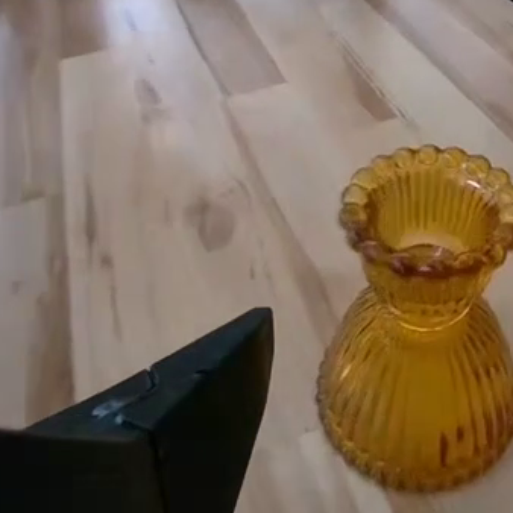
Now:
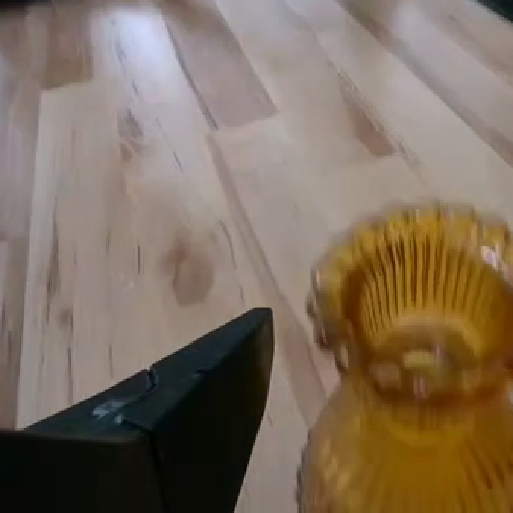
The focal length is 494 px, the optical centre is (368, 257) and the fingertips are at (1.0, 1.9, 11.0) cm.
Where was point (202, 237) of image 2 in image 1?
[222, 192]
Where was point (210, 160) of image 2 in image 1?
[224, 123]
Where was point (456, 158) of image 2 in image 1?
[450, 121]
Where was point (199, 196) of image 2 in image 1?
[216, 155]
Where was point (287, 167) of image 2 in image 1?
[297, 130]
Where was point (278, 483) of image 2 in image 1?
[299, 390]
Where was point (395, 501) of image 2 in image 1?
[403, 385]
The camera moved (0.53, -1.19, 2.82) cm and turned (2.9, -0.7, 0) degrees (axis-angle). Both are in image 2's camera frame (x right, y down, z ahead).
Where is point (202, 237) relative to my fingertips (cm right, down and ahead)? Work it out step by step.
In image 1: (222, 192)
Lens distortion: small
Without the rotation = (222, 192) rotated by (-2.9, 0.7, 0) degrees = (229, 217)
Disparity in x = 229 - 202 = 27 px
Pixels from centre = 229 - 368 = -139 px
Depth = (focal length × move right - pixels from centre × move ahead) / disparity = (494 × 0.53 - (-139) × 2.82) / 27 = (261.82 - (-391.98)) / 27 = 653.8 / 27 = 24.2 cm
Right of the camera = (x - centre x) × depth / focal length = (202 - 368) × 24.2 / 494 = -8.1 cm
Down from the camera = (y - centre y) × depth / focal length = (237 - 257) × 24.2 / 494 = -1.0 cm
Offset = (right, down, depth) - fingertips = (-8.1, -1.0, 24.2) - (1.0, 1.9, 11.0) = (-9.1, -2.9, 13.2) cm
Between the fingers? no
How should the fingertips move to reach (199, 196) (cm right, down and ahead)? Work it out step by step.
In image 1: (216, 155)
Lens distortion: small
Without the rotation = (216, 155) rotated by (-2.9, 0.7, 0) degrees = (224, 181)
Disparity in x = 224 - 199 = 25 px
Pixels from centre = 224 - 368 = -144 px
Depth = (focal length × move right - pixels from centre × move ahead) / disparity = (494 × 0.53 - (-144) × 2.82) / 25 = (261.82 - (-406.08)) / 25 = 667.9 / 25 = 26.7 cm
Right of the camera = (x - centre x) × depth / focal length = (199 - 368) × 26.7 / 494 = -9.1 cm
Down from the camera = (y - centre y) × depth / focal length = (196 - 257) × 26.7 / 494 = -3.3 cm
Offset = (right, down, depth) - fingertips = (-9.1, -3.3, 26.7) - (1.0, 1.9, 11.0) = (-10.1, -5.2, 15.7) cm
Between the fingers? no
